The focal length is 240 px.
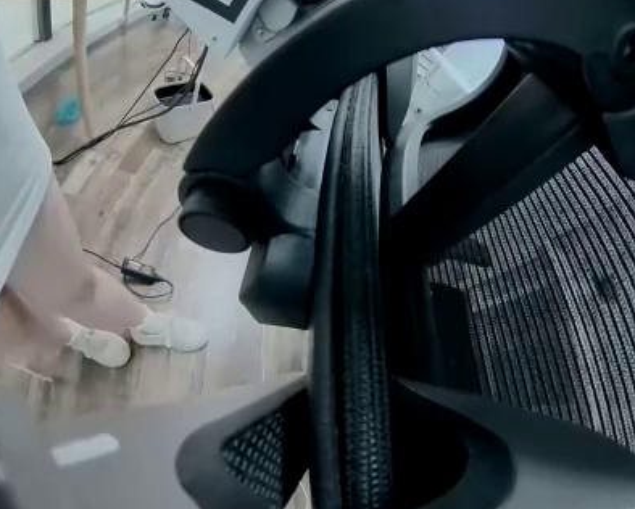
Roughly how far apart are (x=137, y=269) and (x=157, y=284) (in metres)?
0.094

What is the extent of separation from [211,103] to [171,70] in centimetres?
79.0

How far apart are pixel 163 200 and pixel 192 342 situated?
25.67 inches

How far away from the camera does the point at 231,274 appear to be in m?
1.051

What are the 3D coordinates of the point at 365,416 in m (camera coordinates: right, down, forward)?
(0.014, 0.052, 0.068)

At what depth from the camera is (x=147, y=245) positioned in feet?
3.103

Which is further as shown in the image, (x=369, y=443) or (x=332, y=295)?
(x=332, y=295)

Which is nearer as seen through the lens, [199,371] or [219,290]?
[199,371]

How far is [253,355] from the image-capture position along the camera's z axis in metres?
0.951

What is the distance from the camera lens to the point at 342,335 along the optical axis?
0.271ft

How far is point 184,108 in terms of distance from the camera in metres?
1.034

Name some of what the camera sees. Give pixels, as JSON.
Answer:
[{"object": "curved black top bar", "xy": [482, 0]}]

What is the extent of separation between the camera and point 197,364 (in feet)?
2.785

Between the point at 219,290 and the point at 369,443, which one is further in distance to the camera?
the point at 219,290

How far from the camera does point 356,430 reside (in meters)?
0.066

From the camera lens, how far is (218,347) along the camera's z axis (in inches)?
35.72

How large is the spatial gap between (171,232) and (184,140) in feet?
1.875

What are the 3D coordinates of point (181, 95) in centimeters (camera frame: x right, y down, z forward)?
(-74.1, -83.0, 110.7)
